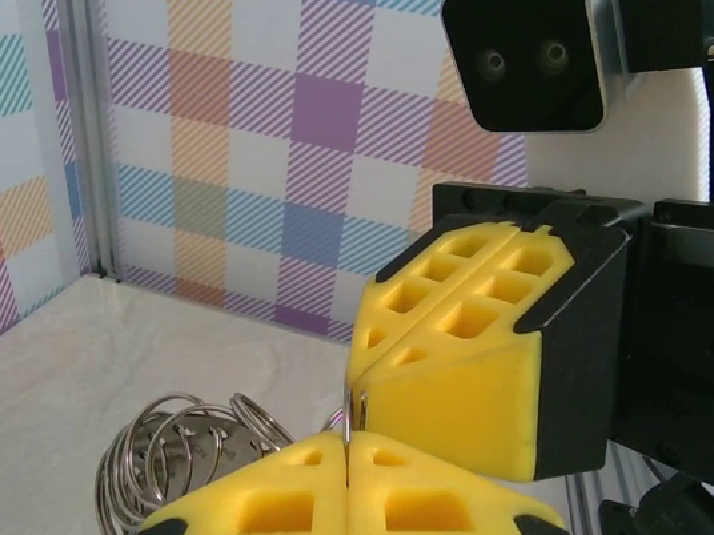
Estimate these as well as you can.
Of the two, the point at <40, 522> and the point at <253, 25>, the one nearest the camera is the point at <40, 522>.
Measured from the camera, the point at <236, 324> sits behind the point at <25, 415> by 19.0 centimeters.
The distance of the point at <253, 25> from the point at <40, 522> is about 57.3 centimeters.
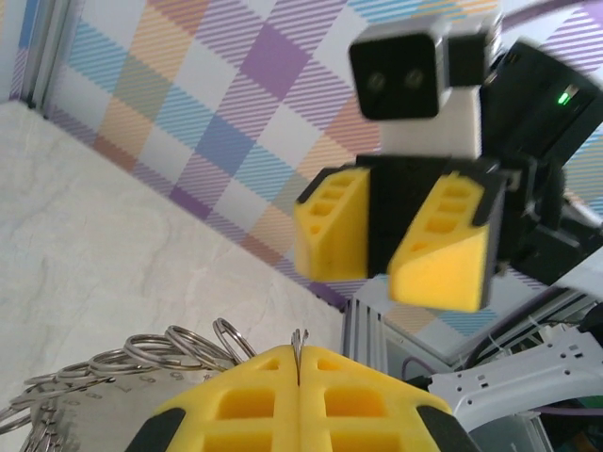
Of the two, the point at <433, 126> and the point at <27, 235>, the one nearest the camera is the point at <433, 126>.
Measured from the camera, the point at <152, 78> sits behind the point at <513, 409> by 21.2 centimeters.
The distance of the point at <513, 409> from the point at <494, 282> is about 34.5 centimeters.
